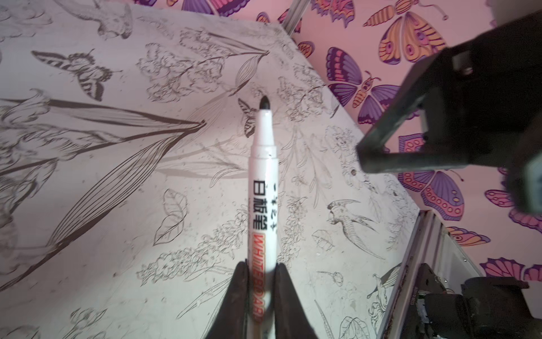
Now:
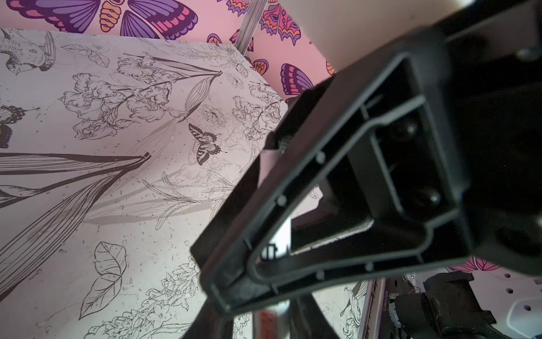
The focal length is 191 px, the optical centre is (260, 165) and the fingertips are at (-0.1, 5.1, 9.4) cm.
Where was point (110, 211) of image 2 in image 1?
[175, 165]
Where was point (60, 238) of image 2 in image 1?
[139, 180]
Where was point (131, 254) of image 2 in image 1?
[190, 203]
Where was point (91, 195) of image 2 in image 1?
[161, 149]
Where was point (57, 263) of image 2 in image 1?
[137, 199]
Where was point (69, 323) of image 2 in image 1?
[147, 247]
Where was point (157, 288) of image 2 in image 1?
[210, 235]
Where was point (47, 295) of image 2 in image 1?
[131, 222]
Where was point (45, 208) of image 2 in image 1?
[128, 154]
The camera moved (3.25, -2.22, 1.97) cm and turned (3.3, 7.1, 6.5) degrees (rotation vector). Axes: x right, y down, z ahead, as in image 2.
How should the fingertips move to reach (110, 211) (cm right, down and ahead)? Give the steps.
In image 1: (175, 165)
Lens distortion: small
With the camera's turn undone = (175, 165) rotated by (-3.3, -7.1, -6.5) degrees = (146, 188)
Disparity in x = 146 - 110 = 36 px
Pixels from centre = 146 - 260 = -114 px
Depth = (focal length * move right - pixels from centre * move ahead) / disparity = (191 * 3.25 - (-114) * 1.97) / 36 = (620.75 - (-224.58)) / 36 = 845.33 / 36 = 23.5 cm
Right of the camera ~ -18.4 cm
Down from the camera ~ 5.3 cm
From the fingertips = (right, down, depth) - fingertips = (-18.4, 5.3, 23.5) - (-0.1, 5.1, 9.4) = (-18.3, 0.2, 14.1) cm
Is that point where the fingertips would close? no
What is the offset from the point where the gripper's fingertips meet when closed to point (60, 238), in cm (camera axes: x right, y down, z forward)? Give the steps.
In image 1: (139, 180)
Lens distortion: small
With the camera's turn undone = (139, 180) rotated by (-3.3, -7.1, -6.5) degrees = (105, 210)
Disparity in x = 105 - 60 = 45 px
Pixels from centre = 105 - 260 = -155 px
Depth = (focal length * move right - pixels from centre * move ahead) / disparity = (191 * 3.25 - (-155) * 1.97) / 45 = (620.75 - (-305.35)) / 45 = 926.1 / 45 = 20.6 cm
Right of the camera ~ -21.6 cm
Down from the camera ~ 7.4 cm
From the fingertips = (right, down, depth) - fingertips = (-21.6, 7.4, 20.6) - (-0.1, 5.1, 9.4) = (-21.5, 2.3, 11.2) cm
Is that point where the fingertips would close? no
